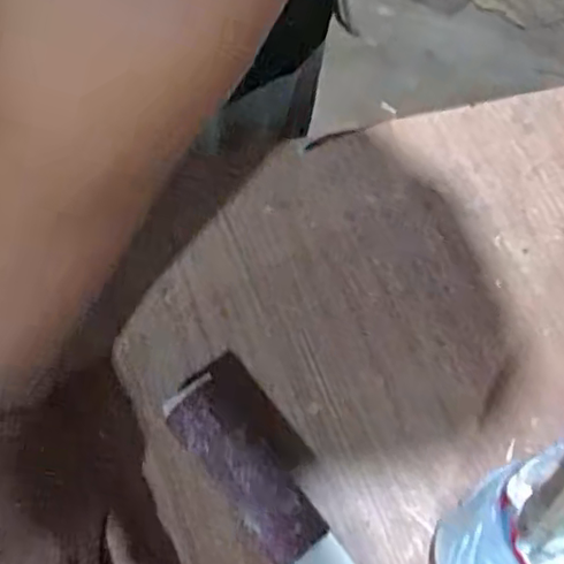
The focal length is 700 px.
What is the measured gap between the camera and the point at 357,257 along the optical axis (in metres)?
0.438

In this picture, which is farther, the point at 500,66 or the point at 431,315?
the point at 500,66

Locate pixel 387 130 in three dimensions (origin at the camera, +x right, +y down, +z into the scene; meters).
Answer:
(0.074, -0.105, 0.491)

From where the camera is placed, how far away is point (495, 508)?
0.288m

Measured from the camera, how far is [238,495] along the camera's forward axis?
0.340m

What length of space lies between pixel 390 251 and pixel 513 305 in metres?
0.084

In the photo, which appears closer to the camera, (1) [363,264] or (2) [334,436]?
(2) [334,436]

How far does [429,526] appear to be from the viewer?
1.195 feet

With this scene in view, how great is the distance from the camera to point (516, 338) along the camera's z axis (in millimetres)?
427

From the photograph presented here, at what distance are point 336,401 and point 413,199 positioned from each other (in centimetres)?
15.4

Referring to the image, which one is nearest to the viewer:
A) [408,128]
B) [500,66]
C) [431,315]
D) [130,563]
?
[130,563]

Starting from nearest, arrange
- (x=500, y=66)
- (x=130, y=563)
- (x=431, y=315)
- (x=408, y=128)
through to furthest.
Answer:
(x=130, y=563) → (x=431, y=315) → (x=408, y=128) → (x=500, y=66)

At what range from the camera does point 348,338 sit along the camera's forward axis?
0.413 metres

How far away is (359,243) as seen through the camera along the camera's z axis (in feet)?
1.452

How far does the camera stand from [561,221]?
18.63 inches

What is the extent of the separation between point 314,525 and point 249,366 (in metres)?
0.096

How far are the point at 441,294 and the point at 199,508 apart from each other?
0.197 meters

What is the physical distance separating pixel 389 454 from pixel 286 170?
19.6cm

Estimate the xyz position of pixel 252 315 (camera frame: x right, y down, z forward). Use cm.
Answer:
(-1.7, 2.0, 41.0)

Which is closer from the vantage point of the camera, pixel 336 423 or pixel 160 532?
pixel 160 532

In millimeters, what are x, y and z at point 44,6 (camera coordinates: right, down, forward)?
(-68, -79, 203)

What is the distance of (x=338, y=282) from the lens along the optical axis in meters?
0.430
